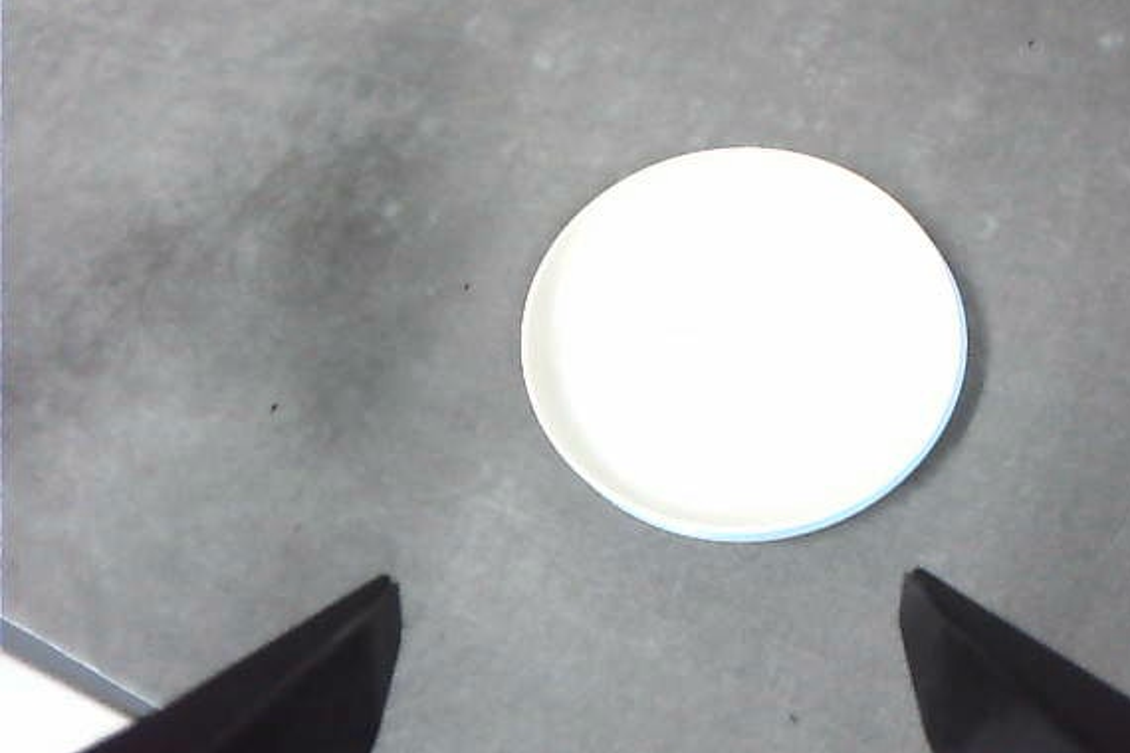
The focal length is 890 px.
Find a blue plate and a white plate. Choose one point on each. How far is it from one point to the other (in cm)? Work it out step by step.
Blue plate: pixel (954, 391), depth ≈ 39.4 cm
White plate: pixel (744, 341), depth ≈ 44.5 cm
Gap across the image ≈ 9.0 cm
Depth gap = 44.5 − 39.4 = 5.1 cm
Distance = √(gap across the image² + depth gap²) = √(9.0² + 5.1²) = 10.3 cm
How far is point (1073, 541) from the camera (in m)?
0.375
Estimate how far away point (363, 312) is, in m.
0.499
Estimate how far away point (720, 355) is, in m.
0.443
